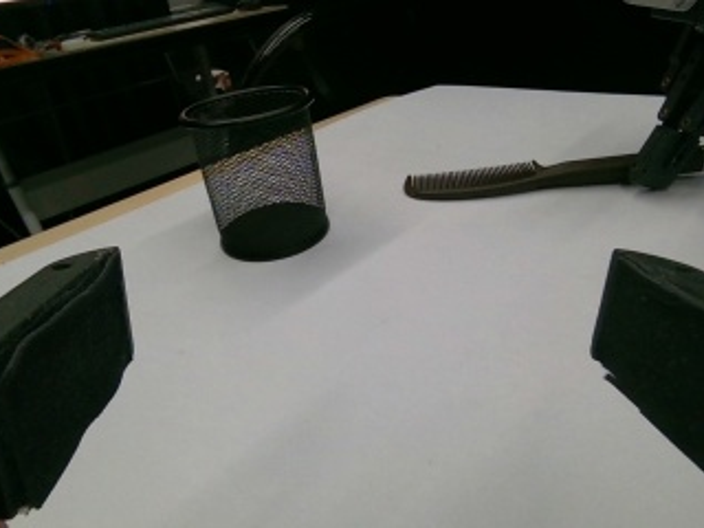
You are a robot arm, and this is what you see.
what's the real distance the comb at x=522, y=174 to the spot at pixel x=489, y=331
Estimated: 18.1 cm.
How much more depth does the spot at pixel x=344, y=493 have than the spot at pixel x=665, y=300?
Roughly 9.8 cm.
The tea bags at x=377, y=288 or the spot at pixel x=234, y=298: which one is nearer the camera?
I can't find the tea bags in this picture.
